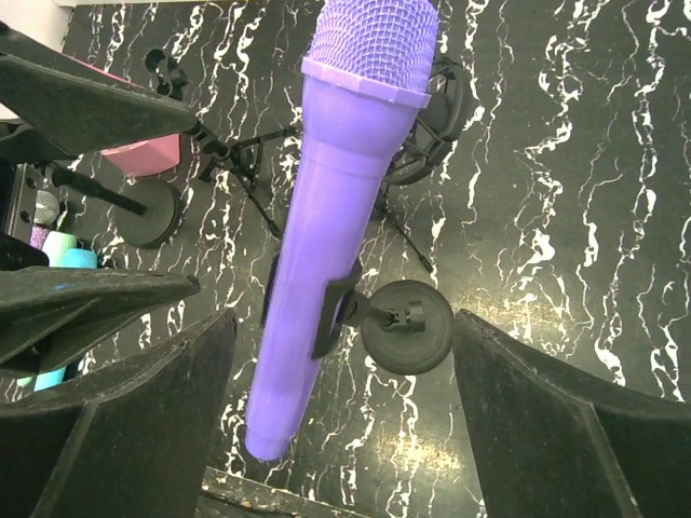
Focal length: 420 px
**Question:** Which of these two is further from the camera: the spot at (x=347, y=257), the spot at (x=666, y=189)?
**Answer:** the spot at (x=666, y=189)

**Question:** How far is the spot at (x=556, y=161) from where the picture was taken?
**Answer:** around 20.4 inches

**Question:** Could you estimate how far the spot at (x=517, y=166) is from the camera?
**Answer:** around 20.8 inches

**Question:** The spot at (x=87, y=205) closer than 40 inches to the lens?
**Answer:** yes

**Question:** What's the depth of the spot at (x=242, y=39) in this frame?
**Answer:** around 26.4 inches

